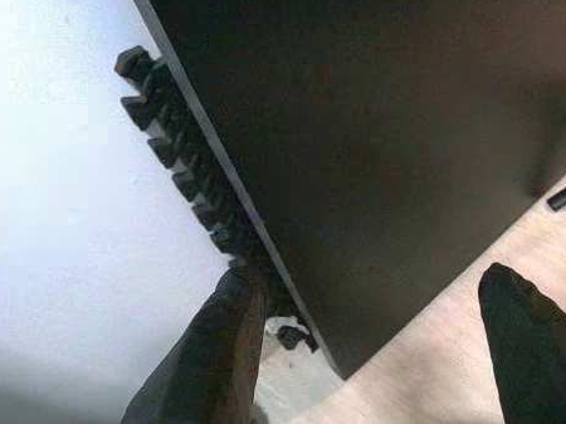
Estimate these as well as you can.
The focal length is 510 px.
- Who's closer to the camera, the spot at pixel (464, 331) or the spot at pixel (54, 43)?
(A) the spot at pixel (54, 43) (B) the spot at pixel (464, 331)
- A
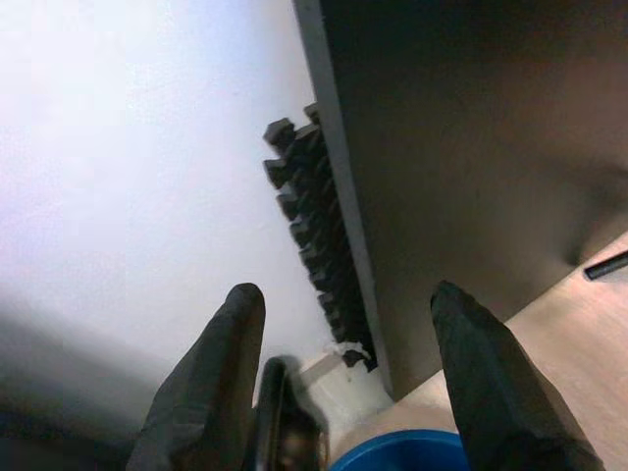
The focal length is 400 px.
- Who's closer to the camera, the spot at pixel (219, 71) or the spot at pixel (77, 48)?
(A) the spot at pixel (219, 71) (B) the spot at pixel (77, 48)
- B
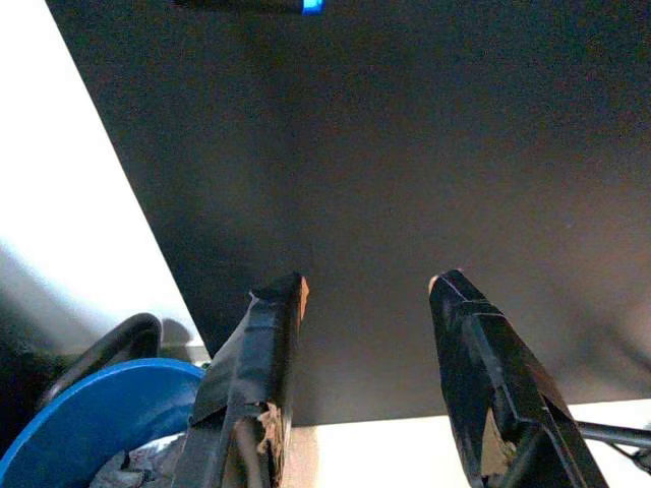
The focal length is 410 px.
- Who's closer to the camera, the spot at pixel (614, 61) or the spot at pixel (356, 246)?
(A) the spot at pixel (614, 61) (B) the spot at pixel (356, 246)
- A
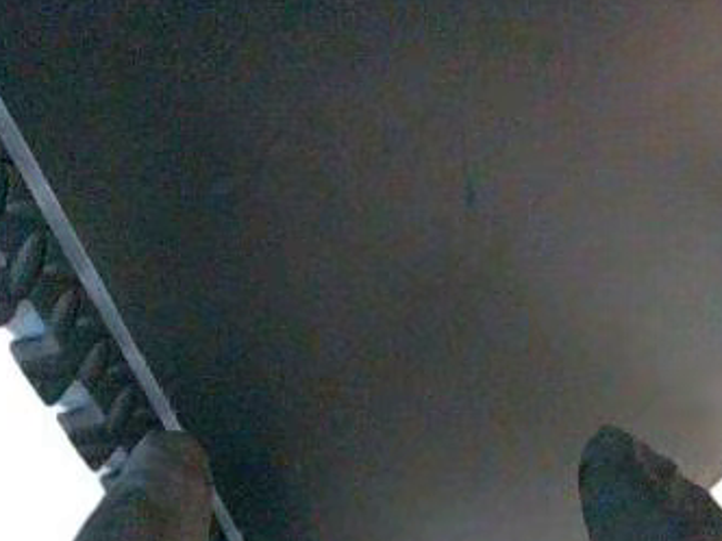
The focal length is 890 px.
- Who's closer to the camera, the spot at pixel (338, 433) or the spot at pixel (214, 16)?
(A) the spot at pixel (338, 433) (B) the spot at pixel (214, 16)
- B
